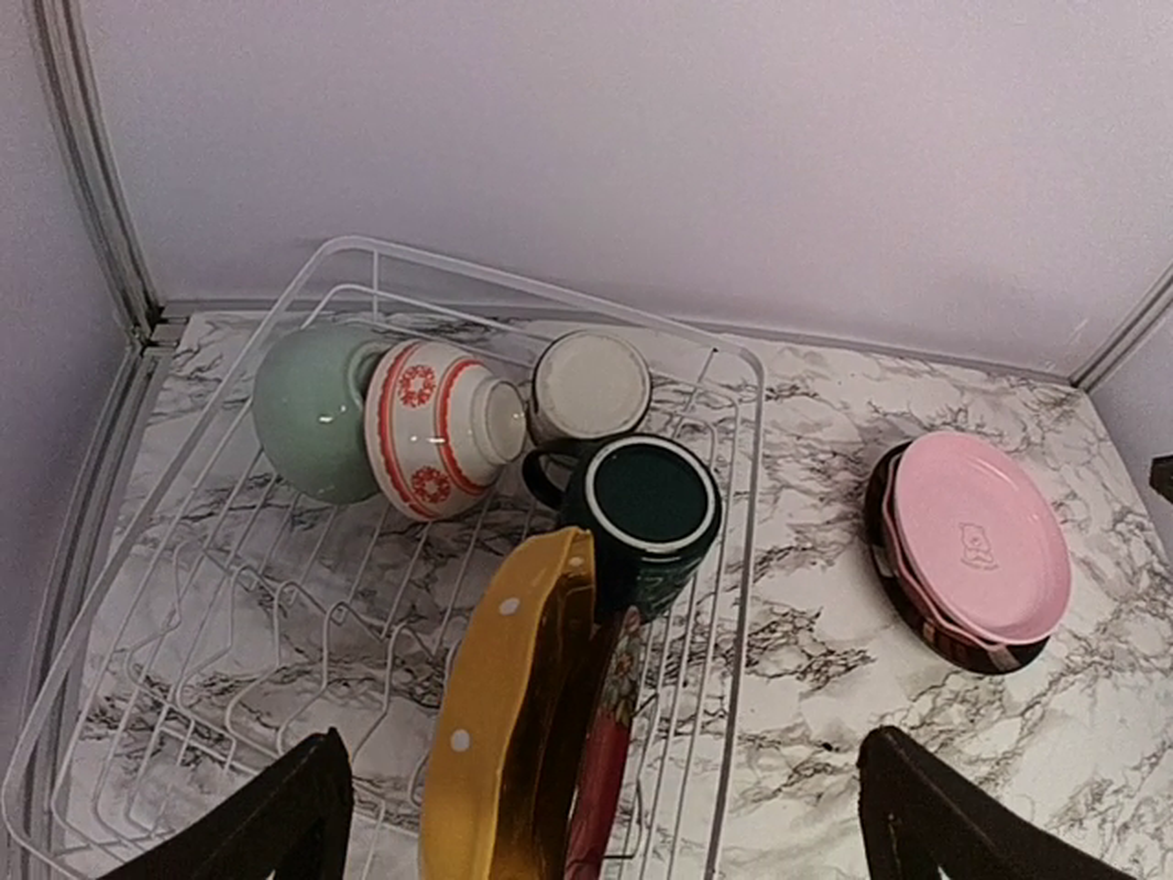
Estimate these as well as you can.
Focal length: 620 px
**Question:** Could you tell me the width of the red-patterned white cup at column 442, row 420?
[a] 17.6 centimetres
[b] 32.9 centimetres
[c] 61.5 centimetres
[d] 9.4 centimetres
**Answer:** [d] 9.4 centimetres

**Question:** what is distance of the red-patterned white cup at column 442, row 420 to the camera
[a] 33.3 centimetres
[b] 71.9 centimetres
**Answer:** [a] 33.3 centimetres

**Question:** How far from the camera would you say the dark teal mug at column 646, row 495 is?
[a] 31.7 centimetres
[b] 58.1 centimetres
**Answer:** [a] 31.7 centimetres

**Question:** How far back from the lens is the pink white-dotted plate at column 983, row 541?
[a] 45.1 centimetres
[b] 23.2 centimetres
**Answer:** [a] 45.1 centimetres

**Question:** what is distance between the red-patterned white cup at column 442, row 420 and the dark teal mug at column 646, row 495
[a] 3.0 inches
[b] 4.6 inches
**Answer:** [b] 4.6 inches

